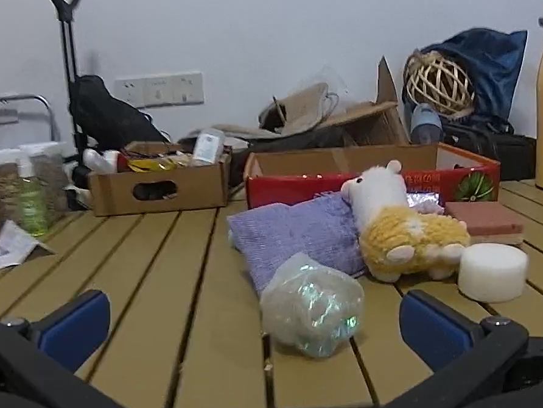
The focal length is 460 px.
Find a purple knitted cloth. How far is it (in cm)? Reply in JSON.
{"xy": [295, 233], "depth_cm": 38.6}
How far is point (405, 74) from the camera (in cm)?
121.4
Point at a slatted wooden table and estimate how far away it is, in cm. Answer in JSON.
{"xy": [161, 263], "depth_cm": 48.0}
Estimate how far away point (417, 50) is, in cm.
115.7
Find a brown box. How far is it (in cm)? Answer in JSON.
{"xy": [161, 187], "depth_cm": 69.5}
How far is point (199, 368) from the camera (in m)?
0.278
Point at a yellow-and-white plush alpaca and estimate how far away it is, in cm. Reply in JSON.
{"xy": [405, 230], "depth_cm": 36.8}
